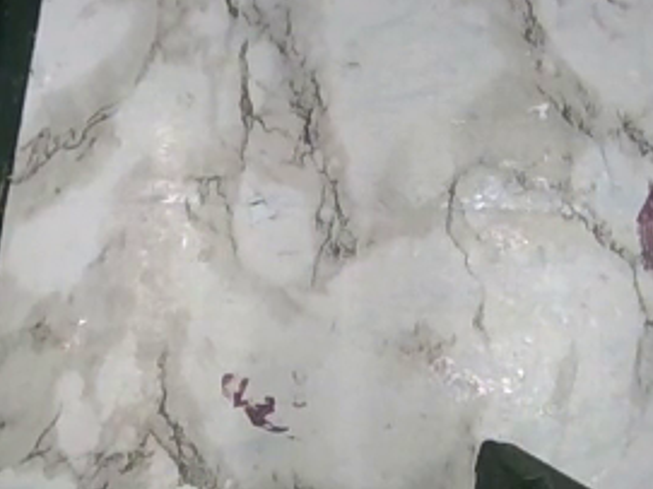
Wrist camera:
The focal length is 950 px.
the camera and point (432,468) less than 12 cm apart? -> No.
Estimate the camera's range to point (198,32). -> 33.4 cm from the camera.
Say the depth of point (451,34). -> The camera is 32.7 cm from point (451,34).
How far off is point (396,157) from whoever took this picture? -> Maybe 31.3 cm.
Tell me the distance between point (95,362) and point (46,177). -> The distance is about 6.8 cm.
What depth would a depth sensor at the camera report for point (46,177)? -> 31.8 cm.
